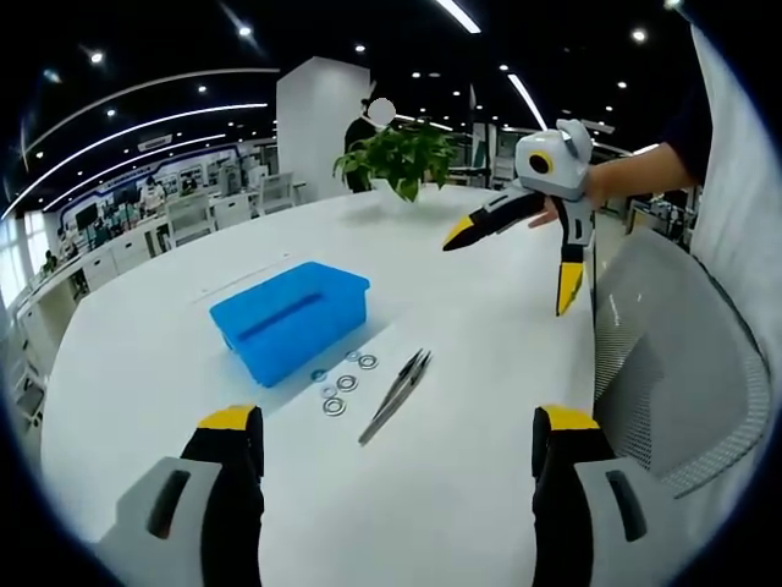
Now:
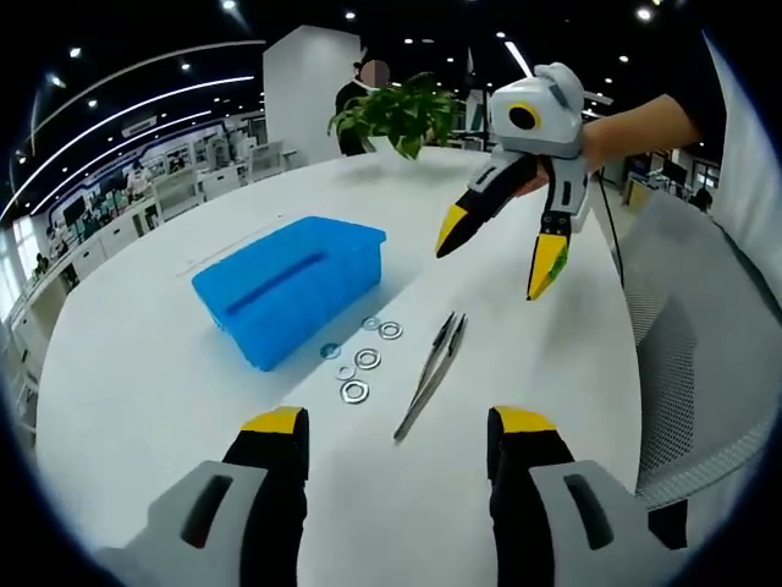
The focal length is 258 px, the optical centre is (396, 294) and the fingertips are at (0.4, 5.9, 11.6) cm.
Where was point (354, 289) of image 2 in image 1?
[343, 326]
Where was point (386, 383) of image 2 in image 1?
[359, 402]
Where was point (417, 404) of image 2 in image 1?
[380, 419]
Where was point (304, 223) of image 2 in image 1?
[306, 267]
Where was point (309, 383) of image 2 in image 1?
[299, 399]
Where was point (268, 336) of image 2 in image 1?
[272, 360]
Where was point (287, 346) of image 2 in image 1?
[286, 369]
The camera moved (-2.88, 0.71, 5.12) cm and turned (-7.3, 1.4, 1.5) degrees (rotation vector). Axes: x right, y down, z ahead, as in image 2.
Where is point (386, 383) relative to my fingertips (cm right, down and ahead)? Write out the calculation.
Match in image 1: (359, 402)
Lens distortion: too large to triangulate
Estimated depth ~ 17.1 cm
Right of the camera ~ -0.6 cm
Down from the camera ~ 6.1 cm
From the fingertips = (right, down, depth) - fingertips = (-0.6, 6.1, 17.1) - (0.4, 5.9, 11.6) = (-1.0, 0.2, 5.5) cm
Would the fingertips close on that exact spot? no
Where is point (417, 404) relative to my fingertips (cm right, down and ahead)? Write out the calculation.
Match in image 1: (380, 419)
Lens distortion: small
With the camera's turn undone = (380, 419) rotated by (7.3, -1.4, -1.5) degrees = (377, 381)
Shift in x = 377 - 417 = -40 px
Pixels from centre = 377 - 396 = -19 px
Depth = (focal length * move right - pixels from centre * move ahead) / shift = (258 * (-2.88) - (-19) * 5.12) / (-40) = (-743.04 - (-97.28)) / (-40) = -645.76 / (-40) = 16.1 cm
Right of the camera ~ 1.4 cm
Down from the camera ~ 7.4 cm
From the fingertips = (right, down, depth) - fingertips = (1.4, 7.4, 16.1) - (0.4, 5.9, 11.6) = (1.0, 1.5, 4.5) cm
Would the fingertips close on that exact spot? no
